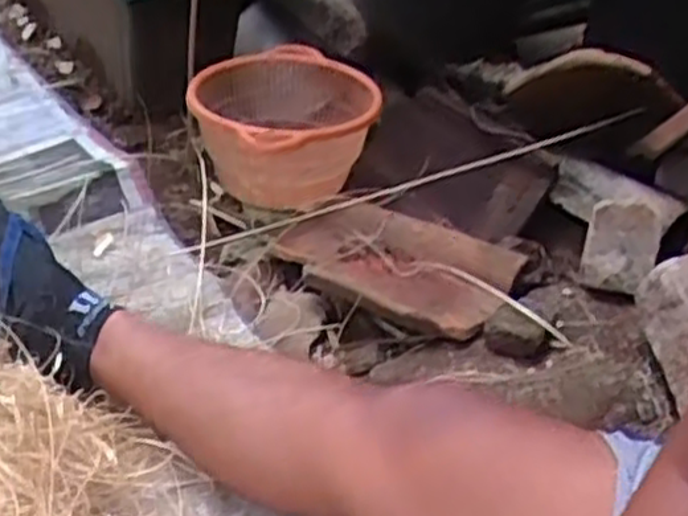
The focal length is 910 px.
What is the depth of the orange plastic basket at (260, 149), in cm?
125.1
